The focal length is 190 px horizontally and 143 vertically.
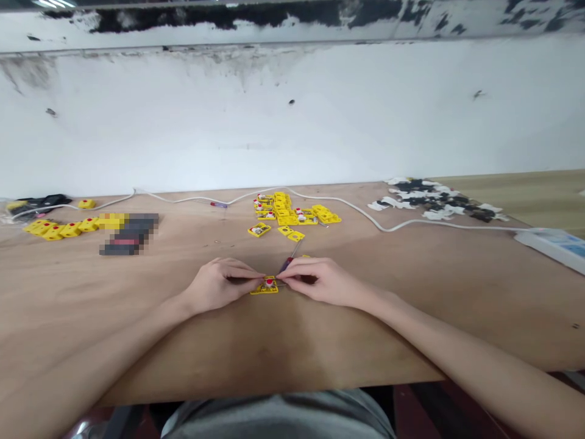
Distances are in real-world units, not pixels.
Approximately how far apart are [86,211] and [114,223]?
0.518 ft

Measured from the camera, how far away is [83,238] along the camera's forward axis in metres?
0.366

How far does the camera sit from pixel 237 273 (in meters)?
0.300

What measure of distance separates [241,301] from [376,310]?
192 mm

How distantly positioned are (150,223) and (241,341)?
16.55 inches

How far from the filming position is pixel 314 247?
440 mm

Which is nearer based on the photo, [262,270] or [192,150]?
[262,270]

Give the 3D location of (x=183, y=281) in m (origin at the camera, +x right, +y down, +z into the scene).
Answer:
(-0.200, 0.152, 0.319)

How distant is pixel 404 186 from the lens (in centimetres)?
75.4

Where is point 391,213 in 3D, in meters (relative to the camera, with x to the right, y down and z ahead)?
(0.250, -0.022, 0.593)

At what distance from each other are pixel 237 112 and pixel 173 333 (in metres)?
0.610

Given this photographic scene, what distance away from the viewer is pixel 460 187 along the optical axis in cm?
77.6

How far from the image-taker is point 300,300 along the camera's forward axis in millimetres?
330

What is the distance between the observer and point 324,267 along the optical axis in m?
0.302

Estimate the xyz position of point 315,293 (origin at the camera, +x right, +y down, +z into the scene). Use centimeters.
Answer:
(3.1, 14.3, 30.1)

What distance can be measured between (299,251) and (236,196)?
306mm

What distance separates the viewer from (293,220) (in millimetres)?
502

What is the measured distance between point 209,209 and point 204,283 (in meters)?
0.315

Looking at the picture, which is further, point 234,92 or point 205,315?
point 234,92

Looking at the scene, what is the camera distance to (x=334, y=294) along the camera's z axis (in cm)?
29.4

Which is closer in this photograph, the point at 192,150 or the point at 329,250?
the point at 329,250
